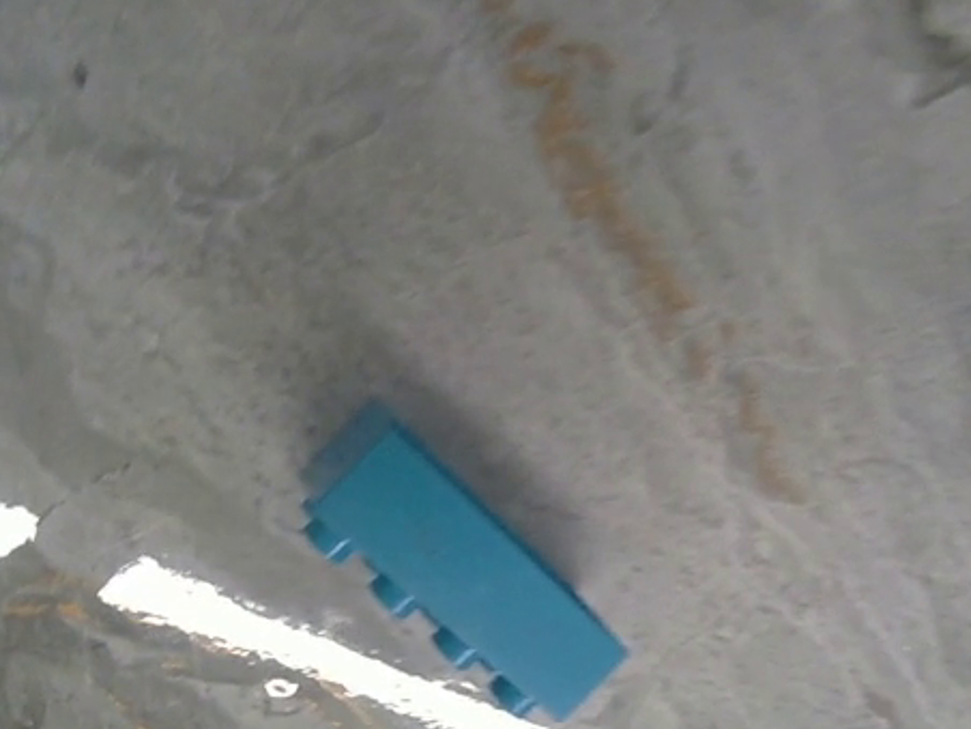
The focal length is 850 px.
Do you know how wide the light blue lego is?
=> 22 mm
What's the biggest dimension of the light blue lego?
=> 69 mm
